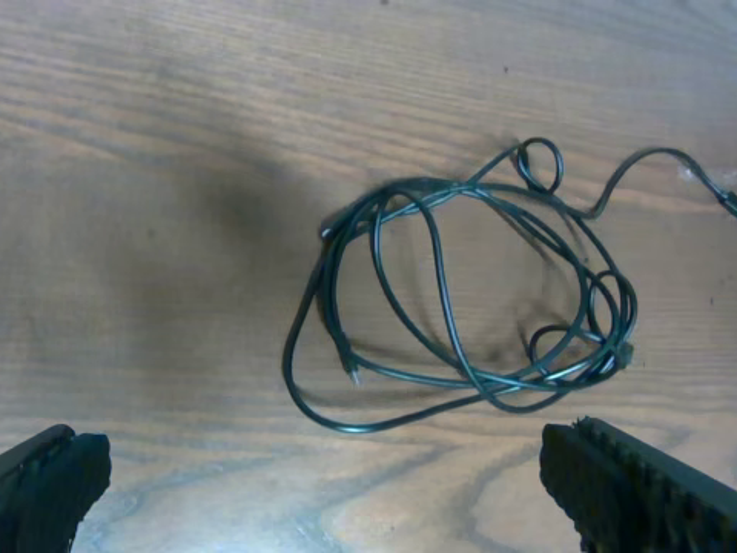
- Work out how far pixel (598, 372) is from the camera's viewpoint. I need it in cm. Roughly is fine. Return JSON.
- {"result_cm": 35}
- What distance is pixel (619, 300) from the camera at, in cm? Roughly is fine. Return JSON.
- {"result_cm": 40}
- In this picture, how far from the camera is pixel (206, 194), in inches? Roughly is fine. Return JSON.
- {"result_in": 12}
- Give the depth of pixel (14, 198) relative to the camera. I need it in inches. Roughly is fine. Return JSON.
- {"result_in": 11}
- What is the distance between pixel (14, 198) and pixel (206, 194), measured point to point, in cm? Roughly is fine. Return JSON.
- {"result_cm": 11}
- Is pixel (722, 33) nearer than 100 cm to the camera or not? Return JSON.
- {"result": true}
